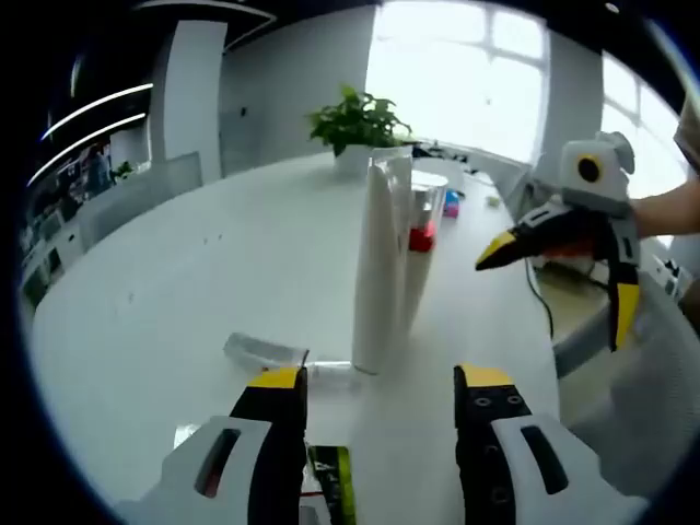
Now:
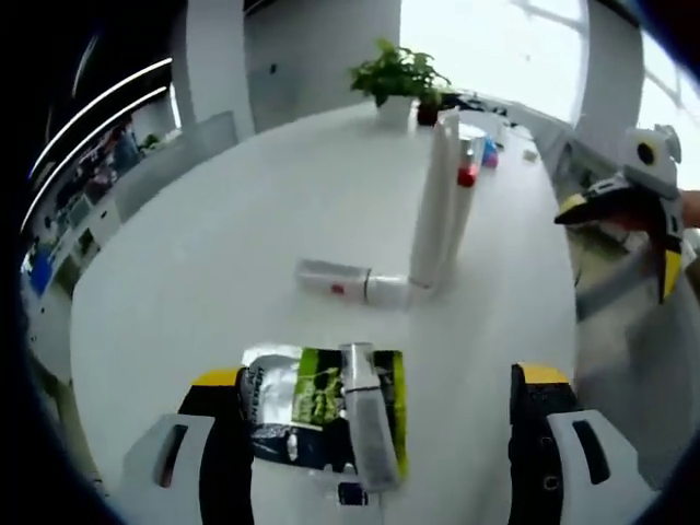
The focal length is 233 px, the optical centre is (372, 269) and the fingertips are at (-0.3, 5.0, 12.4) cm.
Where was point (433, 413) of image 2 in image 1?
[390, 511]
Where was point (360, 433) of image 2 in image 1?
out of view
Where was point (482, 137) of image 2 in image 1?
[443, 186]
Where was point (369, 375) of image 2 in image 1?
[309, 478]
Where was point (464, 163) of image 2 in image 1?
[419, 219]
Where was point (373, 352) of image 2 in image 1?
[314, 447]
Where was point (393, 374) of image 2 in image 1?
[338, 471]
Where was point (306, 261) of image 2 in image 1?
[238, 338]
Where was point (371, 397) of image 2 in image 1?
[309, 505]
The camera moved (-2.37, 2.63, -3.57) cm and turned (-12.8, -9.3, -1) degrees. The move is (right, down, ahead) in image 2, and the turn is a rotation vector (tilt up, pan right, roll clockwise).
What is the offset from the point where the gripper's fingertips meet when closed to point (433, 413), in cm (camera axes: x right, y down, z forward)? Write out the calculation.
Match in image 1: (390, 511)
Lens distortion: too large to triangulate
Depth ≈ 16.6 cm
Right of the camera ≈ 5.2 cm
Down from the camera ≈ 12.4 cm
Offset = (right, down, depth) - fingertips = (5.2, 12.4, 16.6) - (-0.3, 5.0, 12.4) = (5.5, 7.4, 4.2) cm
Between the fingers? no
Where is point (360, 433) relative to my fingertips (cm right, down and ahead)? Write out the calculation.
Match in image 1: out of view, so can't triangulate
Depth ≈ 13.2 cm
Right of the camera ≈ -0.9 cm
Down from the camera ≈ 11.4 cm
Offset = (right, down, depth) - fingertips = (-0.9, 11.4, 13.2) - (-0.3, 5.0, 12.4) = (-0.6, 6.4, 0.8) cm
Between the fingers? no
